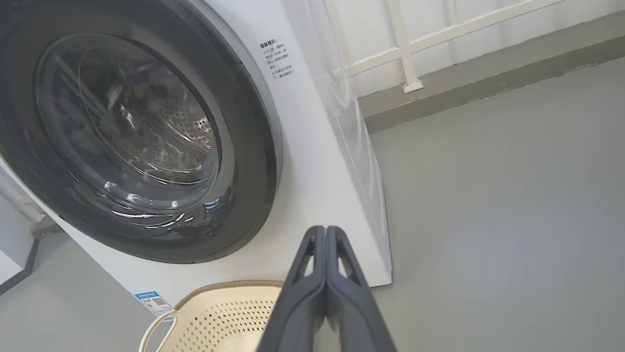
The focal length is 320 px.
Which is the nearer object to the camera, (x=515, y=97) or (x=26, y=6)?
(x=26, y=6)

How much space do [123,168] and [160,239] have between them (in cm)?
14.5

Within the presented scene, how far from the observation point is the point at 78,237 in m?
0.622

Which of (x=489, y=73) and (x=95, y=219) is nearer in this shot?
(x=95, y=219)

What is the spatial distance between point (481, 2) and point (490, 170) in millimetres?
662

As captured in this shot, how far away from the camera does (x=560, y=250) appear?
1.710 feet

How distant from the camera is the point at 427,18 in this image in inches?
43.43

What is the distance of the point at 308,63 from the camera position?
40.4cm

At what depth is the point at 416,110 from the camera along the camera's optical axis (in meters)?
1.128

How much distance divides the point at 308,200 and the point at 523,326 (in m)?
0.365

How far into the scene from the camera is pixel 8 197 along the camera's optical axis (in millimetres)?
1567

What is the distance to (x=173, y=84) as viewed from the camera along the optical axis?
0.429m

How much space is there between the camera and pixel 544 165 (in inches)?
27.99

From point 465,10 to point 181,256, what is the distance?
116.6 centimetres

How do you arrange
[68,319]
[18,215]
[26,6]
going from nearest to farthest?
[26,6] → [68,319] → [18,215]

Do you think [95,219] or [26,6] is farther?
[95,219]

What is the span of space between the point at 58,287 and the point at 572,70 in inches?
78.68

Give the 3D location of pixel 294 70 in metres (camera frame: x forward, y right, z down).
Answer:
(0.400, -0.022, -0.132)

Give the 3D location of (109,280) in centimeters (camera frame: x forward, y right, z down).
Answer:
(104.9, -68.1, 35.1)

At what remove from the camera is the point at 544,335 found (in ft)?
1.396

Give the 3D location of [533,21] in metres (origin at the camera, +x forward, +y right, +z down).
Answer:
(1.118, 0.792, -0.556)

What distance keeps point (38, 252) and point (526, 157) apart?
2104 mm

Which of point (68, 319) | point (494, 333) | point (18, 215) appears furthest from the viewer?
point (18, 215)
